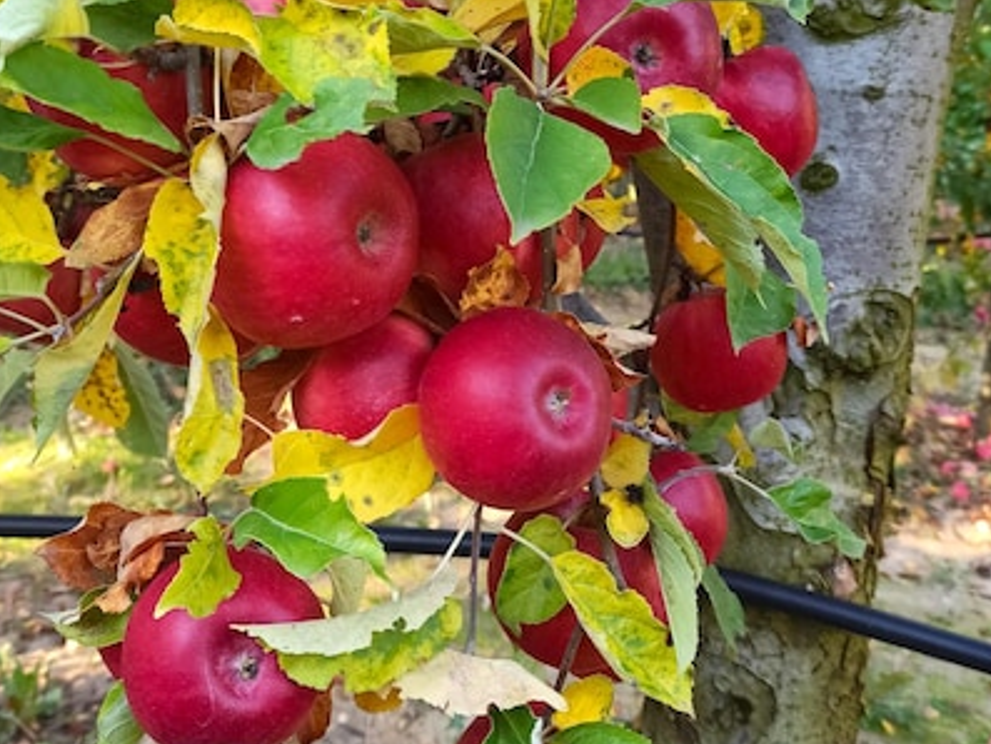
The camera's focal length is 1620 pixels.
Operator: Measure the width of the brown withered leaf at (88, 548) from the image. I need it in inches. No need to be exact. Tell me briefly.
Robot: That'd be about 1in.
Operator: depth from camera for the brown withered leaf at (88, 548)
I need it in inches. No need to be exact. Tell me briefly.
Robot: 25in or so.
